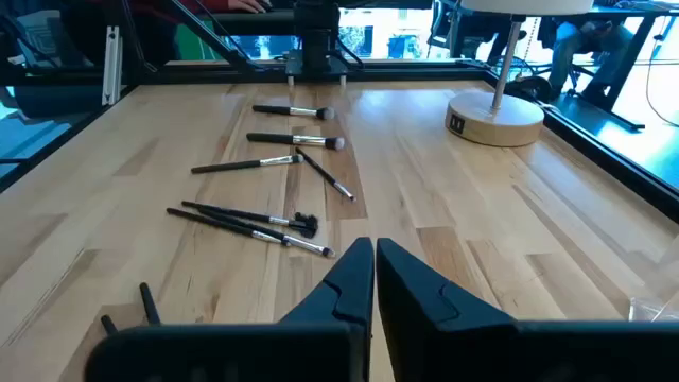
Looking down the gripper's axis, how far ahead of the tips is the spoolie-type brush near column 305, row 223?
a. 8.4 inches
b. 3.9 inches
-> a. 8.4 inches
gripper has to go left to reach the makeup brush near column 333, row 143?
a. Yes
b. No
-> a. Yes
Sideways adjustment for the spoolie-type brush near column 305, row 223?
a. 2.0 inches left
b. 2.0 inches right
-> a. 2.0 inches left
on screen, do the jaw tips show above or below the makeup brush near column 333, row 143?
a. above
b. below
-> b. below
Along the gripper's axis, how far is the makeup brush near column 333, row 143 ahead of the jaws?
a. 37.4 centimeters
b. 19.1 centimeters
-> a. 37.4 centimeters
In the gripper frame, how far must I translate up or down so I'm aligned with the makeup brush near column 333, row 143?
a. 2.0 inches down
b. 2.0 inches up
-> a. 2.0 inches down
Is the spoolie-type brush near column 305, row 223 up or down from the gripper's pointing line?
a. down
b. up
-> a. down
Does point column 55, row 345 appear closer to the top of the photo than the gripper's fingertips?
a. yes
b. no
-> b. no
